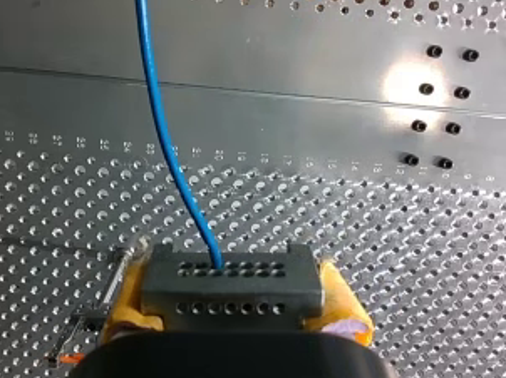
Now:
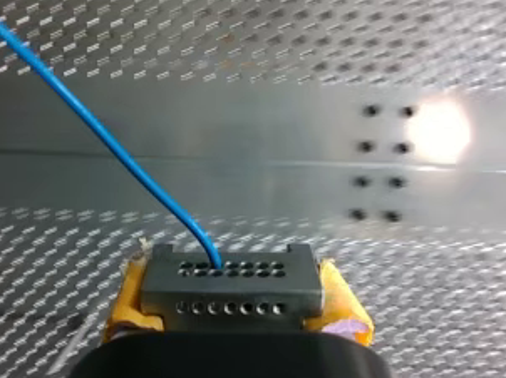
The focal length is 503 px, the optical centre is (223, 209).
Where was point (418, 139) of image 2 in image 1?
[478, 84]
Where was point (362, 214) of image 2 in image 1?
[414, 160]
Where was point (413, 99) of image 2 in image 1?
[477, 42]
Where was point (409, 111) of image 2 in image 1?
[475, 54]
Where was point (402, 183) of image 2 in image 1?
[460, 129]
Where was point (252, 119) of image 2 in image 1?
[311, 51]
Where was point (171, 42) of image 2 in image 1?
out of view
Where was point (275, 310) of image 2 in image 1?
moved
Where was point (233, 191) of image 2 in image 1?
[284, 129]
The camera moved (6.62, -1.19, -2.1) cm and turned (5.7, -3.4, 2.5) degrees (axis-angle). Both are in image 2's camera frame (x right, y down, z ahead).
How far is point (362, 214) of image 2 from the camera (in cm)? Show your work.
In image 1: (414, 160)
Lens distortion: small
Corrected for the turn = (414, 160) rotated by (-5.7, 3.4, -2.5) degrees = (447, 201)
Disparity in x = 447 - 362 = 85 px
Pixels from centre = 447 - 223 = 224 px
Depth = (focal length * move right - pixels from centre * move ahead) / disparity = (503 * 6.62 - 224 * (-2.1)) / 85 = (3329.86 - (-470.4)) / 85 = 3800.26 / 85 = 44.7 cm
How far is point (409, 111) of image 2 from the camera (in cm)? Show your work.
In image 1: (475, 54)
Lens distortion: small
Corrected for the turn = (475, 54) rotated by (-5.7, 3.4, -2.5) degrees = (500, 92)
Disparity in x = 500 - 409 = 91 px
Pixels from centre = 500 - 223 = 277 px
Depth = (focal length * move right - pixels from centre * move ahead) / disparity = (503 * 6.62 - 277 * (-2.1)) / 91 = (3329.86 - (-581.7)) / 91 = 3911.56 / 91 = 43.0 cm
